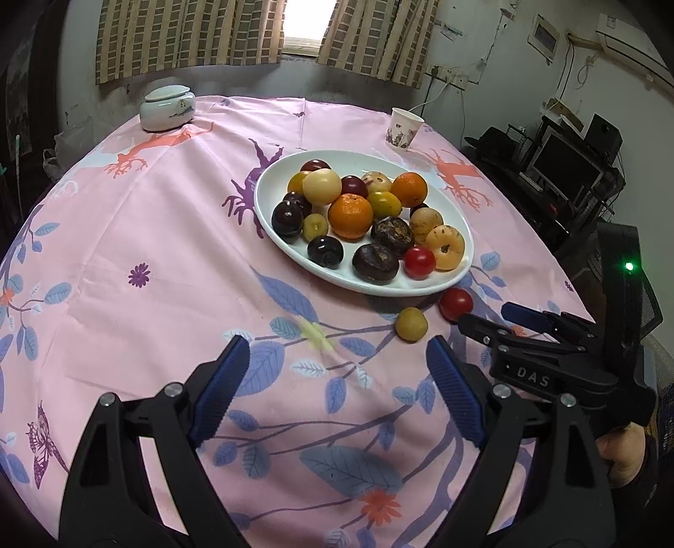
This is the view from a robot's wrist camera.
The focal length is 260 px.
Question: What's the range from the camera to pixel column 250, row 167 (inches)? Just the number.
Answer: 13.4

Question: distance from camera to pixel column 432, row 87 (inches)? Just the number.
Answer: 39.0

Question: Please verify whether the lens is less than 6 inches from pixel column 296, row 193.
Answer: No

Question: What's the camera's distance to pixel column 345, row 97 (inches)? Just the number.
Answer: 39.9

